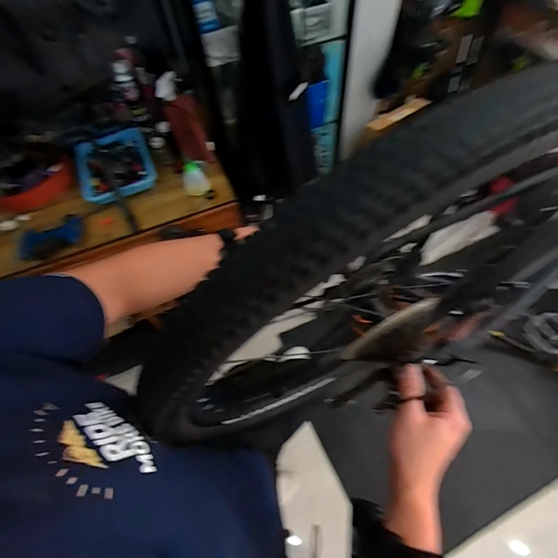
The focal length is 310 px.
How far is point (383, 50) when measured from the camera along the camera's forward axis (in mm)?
1620

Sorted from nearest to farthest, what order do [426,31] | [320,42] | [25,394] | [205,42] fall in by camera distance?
[25,394] < [205,42] < [320,42] < [426,31]

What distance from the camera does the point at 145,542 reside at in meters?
0.20

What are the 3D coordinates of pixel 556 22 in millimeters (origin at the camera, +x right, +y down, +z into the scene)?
(1398, -1293, 1550)

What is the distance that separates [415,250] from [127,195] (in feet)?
3.05

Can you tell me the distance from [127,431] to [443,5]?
6.924ft

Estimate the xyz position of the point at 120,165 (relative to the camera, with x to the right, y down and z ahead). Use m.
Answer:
(-0.529, -0.379, 1.028)

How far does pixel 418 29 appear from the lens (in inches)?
64.08

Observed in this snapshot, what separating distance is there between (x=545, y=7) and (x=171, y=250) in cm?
241.1

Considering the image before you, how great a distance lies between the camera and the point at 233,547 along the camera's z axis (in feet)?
0.93

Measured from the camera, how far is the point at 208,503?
11.34 inches

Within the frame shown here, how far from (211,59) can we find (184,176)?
13.97 inches

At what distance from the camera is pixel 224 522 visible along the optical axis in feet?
0.97

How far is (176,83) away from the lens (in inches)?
41.42

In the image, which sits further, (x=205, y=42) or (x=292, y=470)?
(x=292, y=470)

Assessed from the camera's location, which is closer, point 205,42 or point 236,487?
point 236,487

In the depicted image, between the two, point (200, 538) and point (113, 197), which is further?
point (113, 197)

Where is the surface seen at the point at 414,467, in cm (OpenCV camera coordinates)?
(14.1, 19.5, 31.9)

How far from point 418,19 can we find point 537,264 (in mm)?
1612

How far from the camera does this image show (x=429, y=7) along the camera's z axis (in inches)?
60.69

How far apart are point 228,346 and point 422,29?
212.8 cm

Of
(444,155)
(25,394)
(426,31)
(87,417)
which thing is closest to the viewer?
(444,155)

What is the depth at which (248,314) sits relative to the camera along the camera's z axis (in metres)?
0.17
